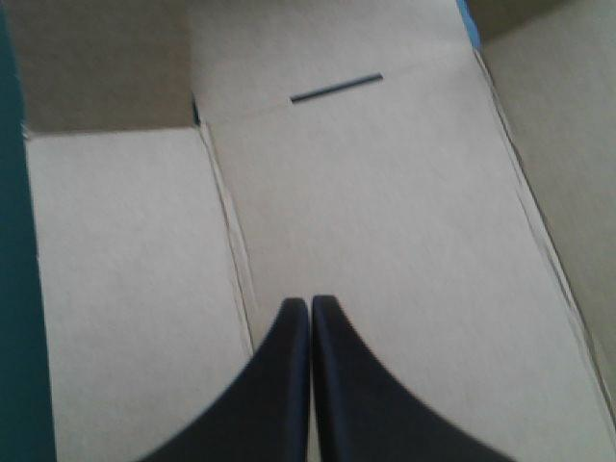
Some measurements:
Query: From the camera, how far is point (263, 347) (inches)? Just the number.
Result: 3.6
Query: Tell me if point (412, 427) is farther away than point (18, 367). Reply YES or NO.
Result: NO
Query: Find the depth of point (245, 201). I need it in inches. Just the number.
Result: 11.7
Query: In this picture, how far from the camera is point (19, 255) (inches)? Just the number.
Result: 10.8
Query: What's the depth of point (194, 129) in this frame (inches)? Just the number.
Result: 12.3
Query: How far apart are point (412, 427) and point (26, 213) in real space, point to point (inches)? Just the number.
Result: 11.1
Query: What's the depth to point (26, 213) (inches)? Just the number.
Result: 11.1
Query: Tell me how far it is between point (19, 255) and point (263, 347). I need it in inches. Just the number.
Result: 9.5
